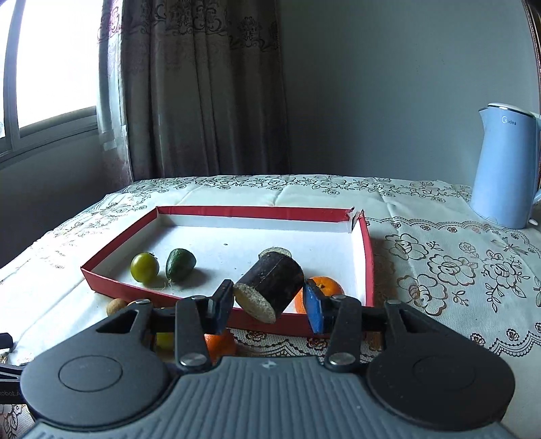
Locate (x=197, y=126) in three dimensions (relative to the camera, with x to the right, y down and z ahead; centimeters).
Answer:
(-25.4, -35.9, 85.2)

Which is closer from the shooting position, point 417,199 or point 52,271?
point 52,271

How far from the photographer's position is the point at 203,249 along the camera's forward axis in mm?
325

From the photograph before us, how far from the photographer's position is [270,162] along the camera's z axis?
50.27 inches

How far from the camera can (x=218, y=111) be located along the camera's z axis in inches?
35.61

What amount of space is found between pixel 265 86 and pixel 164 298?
1182 mm

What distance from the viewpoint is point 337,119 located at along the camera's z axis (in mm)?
1081

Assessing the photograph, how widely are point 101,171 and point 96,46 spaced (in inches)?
18.92

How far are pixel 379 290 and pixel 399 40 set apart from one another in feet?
3.57

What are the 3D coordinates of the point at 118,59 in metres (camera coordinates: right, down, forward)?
(-0.470, -0.522, 0.566)

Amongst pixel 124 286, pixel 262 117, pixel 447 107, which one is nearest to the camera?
pixel 124 286

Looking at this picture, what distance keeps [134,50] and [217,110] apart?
16.17 inches

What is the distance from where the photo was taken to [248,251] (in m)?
0.32

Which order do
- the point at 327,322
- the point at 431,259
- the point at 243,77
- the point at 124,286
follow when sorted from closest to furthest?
the point at 327,322 < the point at 124,286 < the point at 431,259 < the point at 243,77

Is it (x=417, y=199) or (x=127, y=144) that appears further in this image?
(x=127, y=144)

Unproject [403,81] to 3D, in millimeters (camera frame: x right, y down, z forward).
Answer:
(570, -603, 824)

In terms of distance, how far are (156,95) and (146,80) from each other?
0.07 m

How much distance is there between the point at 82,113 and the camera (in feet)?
2.18

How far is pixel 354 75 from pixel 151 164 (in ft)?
3.04

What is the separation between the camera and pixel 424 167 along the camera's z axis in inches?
35.87

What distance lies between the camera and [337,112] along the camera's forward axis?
1070mm

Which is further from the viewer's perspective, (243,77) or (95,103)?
(243,77)

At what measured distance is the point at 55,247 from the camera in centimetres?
35.2
